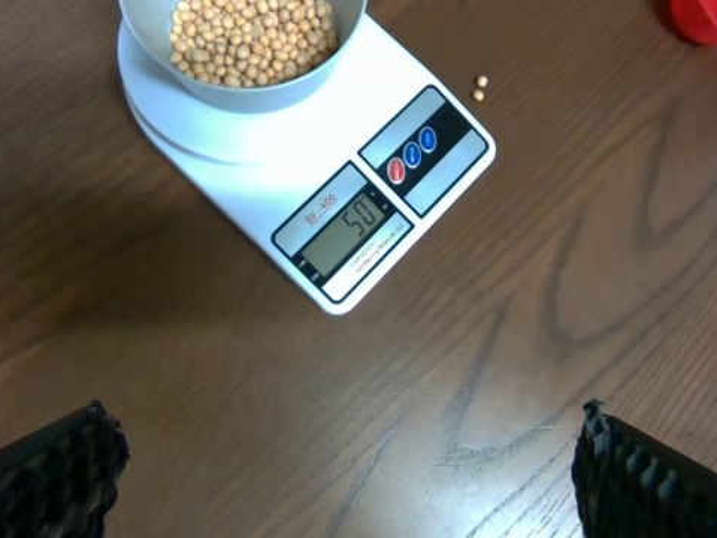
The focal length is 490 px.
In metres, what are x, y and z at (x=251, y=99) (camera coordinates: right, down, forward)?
(-0.052, -0.082, 0.233)

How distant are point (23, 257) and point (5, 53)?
0.439ft

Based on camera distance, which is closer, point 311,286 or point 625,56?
point 311,286

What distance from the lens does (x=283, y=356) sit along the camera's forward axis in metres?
0.28

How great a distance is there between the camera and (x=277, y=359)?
0.929 feet

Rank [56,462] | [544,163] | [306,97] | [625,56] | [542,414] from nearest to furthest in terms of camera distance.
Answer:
[56,462] → [306,97] → [542,414] → [544,163] → [625,56]

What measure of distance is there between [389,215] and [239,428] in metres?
0.15

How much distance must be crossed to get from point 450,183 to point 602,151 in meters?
0.12

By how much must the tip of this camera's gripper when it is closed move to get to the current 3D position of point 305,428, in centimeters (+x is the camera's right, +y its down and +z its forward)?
(-2.8, 5.7, 18.3)

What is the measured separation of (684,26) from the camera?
0.34 metres

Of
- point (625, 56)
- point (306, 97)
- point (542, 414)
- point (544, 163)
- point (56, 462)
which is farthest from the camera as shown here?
point (625, 56)

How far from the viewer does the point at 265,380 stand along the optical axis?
0.28 metres

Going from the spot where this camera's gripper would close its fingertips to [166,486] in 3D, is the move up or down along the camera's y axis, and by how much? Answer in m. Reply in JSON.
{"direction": "down", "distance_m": 0.086}

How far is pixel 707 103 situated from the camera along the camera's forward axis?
0.35 meters

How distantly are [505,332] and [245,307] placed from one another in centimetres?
15.9

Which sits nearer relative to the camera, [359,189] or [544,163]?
[359,189]

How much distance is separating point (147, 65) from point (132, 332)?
0.490ft

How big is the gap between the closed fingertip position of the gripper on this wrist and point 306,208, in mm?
198

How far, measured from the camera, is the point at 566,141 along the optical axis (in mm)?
330

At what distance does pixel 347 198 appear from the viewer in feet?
0.93

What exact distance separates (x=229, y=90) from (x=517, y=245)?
0.20 m

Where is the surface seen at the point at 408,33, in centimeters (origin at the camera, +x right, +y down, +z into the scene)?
(3.4, -16.1, 33.2)

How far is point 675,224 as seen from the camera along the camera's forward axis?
32.7 cm

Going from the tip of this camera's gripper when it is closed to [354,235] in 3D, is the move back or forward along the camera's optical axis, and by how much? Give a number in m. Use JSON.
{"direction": "forward", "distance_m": 0.188}

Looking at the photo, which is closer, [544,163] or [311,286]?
[311,286]

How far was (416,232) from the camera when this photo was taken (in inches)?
11.47

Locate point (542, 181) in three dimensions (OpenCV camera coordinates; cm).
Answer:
(12.2, -5.8, 32.2)
